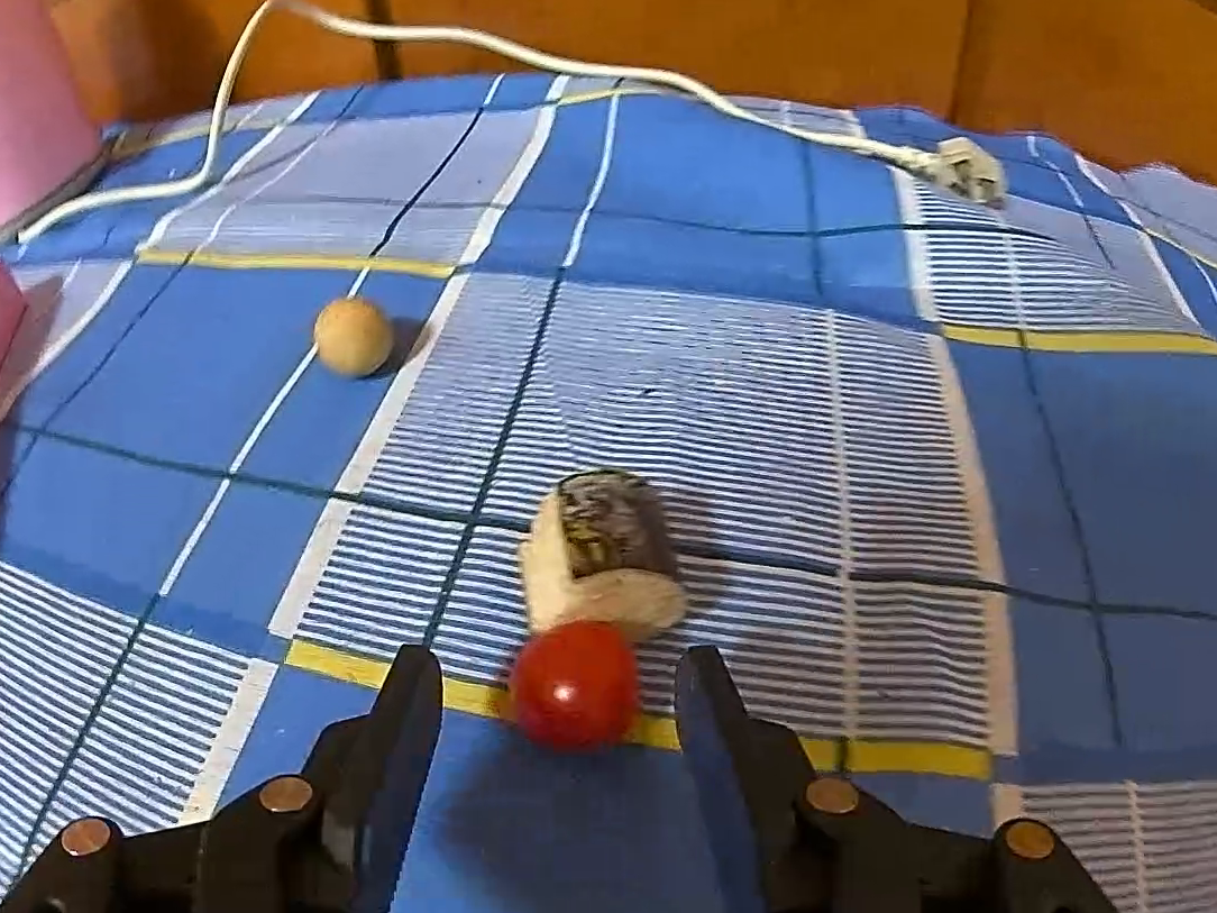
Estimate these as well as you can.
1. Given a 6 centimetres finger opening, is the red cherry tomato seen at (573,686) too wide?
nope
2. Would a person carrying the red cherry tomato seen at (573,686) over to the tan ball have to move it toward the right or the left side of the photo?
left
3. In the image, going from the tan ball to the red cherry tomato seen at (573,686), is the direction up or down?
down
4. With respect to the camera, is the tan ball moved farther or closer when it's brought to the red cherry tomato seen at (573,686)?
closer
